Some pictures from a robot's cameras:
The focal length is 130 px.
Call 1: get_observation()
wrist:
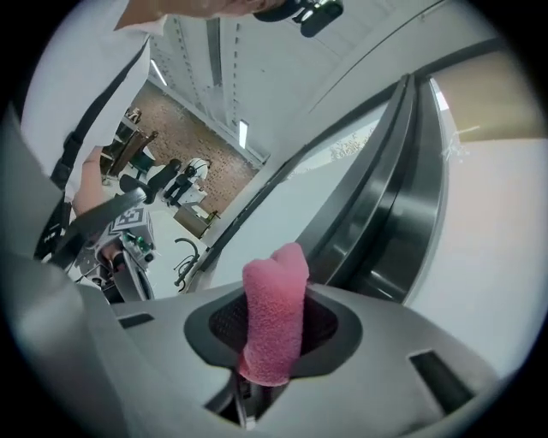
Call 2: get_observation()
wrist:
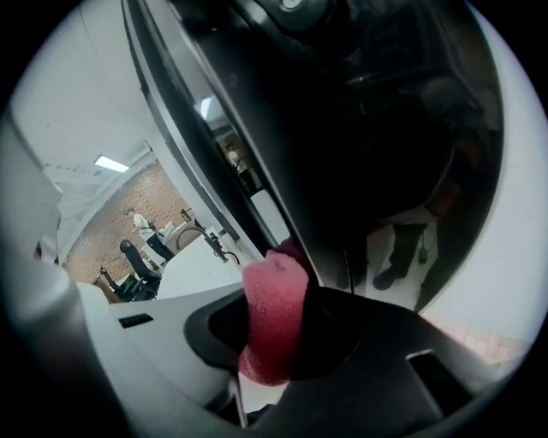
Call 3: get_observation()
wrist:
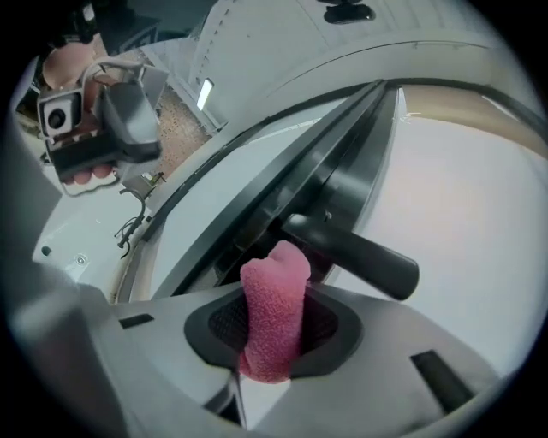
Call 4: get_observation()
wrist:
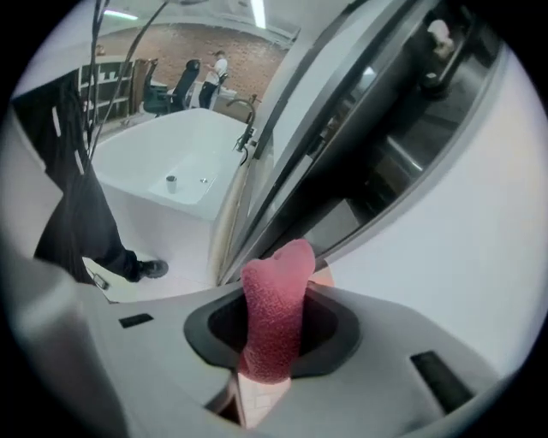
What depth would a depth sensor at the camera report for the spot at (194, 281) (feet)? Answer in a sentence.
From the lens, the spot at (194, 281) is about 2.2 ft away.
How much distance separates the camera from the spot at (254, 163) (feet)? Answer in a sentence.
The spot at (254, 163) appears at a camera distance of 5.3 ft.
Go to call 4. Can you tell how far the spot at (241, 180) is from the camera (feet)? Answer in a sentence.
The photo places the spot at (241, 180) at a depth of 4.7 ft.
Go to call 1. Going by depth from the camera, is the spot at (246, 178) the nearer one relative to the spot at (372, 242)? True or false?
false
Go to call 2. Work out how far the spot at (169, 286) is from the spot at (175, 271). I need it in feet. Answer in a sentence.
The straight-line distance between the spot at (169, 286) and the spot at (175, 271) is 0.8 ft.
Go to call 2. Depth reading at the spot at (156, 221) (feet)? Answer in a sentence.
The spot at (156, 221) lies at roughly 8.5 ft from the camera.
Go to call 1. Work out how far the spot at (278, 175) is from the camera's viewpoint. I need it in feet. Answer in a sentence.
The spot at (278, 175) lies at roughly 5.7 ft from the camera.
